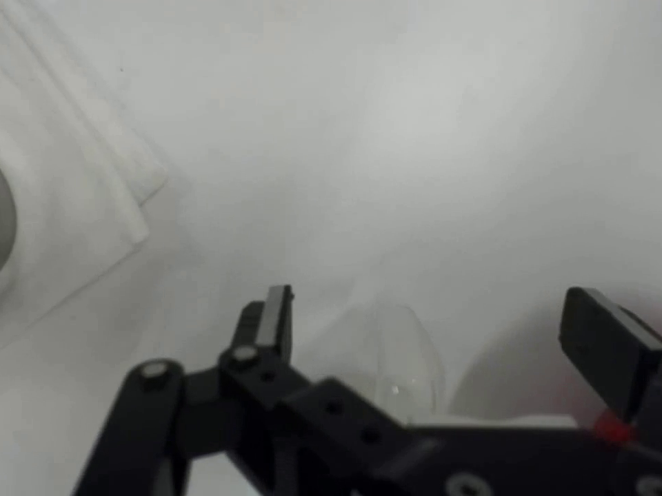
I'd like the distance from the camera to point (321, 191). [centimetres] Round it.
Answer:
about 26 cm
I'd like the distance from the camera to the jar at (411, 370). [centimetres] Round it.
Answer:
about 28 cm
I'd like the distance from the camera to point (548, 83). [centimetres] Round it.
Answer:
about 26 cm
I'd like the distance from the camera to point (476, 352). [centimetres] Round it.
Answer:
about 28 cm
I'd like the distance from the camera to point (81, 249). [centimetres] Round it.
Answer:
about 26 cm
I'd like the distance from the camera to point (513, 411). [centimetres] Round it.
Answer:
about 28 cm
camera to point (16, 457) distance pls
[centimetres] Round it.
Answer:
about 29 cm
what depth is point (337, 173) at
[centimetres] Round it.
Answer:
about 26 cm
